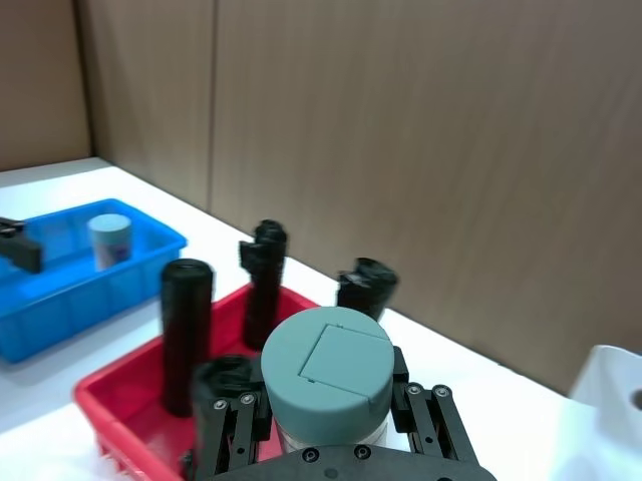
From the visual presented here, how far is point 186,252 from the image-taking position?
0.651m

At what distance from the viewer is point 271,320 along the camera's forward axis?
46.2 centimetres

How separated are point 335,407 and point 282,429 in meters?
0.029

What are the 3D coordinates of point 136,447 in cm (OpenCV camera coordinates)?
(-13.1, 14.9, 28.3)

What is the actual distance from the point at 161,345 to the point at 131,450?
0.363 ft

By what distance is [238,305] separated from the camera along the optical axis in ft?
1.516

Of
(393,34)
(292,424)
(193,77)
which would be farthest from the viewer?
(193,77)

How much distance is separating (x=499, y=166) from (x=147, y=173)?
685mm

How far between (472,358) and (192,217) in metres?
0.536

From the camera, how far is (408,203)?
532 millimetres

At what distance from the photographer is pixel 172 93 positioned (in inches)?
28.18

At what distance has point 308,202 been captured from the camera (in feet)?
2.061

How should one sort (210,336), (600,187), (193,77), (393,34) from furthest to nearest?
(193,77) > (393,34) > (600,187) > (210,336)

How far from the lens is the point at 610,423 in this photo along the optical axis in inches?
17.19

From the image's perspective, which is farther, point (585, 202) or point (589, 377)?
point (585, 202)

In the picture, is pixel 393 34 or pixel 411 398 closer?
pixel 411 398

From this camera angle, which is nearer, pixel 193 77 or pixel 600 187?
pixel 600 187

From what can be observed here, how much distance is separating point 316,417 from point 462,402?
16.13 inches

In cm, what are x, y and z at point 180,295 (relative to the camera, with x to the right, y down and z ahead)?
(-11.3, 4.4, 32.1)

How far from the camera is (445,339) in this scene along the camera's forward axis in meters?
0.564

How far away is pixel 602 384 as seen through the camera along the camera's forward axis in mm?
428

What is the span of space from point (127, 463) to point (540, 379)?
0.487 metres

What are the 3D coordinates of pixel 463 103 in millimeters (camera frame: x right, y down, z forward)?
(167, -158, 453)
